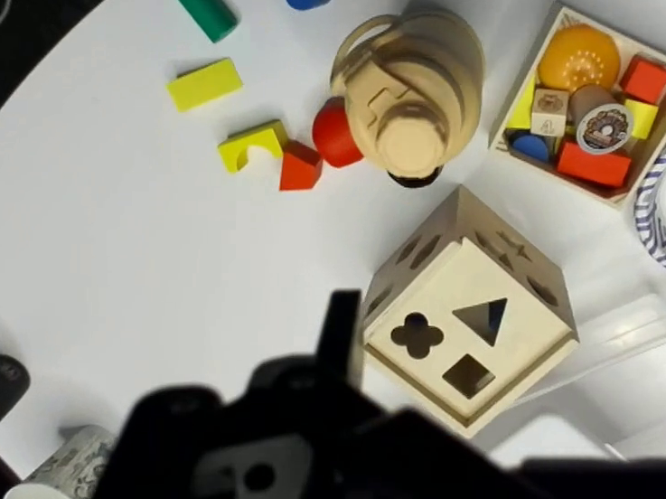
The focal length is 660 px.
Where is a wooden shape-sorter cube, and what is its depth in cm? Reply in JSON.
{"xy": [467, 321], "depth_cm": 56.2}
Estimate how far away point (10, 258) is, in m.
0.768
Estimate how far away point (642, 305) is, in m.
0.686
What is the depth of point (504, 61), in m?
0.617
